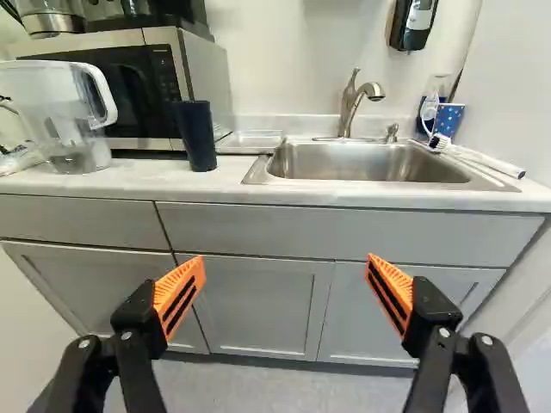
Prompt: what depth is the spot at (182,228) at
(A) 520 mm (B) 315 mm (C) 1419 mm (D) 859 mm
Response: A

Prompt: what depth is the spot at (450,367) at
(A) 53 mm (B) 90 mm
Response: B

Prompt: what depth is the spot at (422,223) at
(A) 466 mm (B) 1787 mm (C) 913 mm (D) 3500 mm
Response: A

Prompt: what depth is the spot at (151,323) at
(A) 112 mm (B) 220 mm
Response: A

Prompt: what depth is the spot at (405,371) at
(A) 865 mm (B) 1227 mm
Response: A

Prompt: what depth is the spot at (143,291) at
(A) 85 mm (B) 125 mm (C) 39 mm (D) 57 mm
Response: B

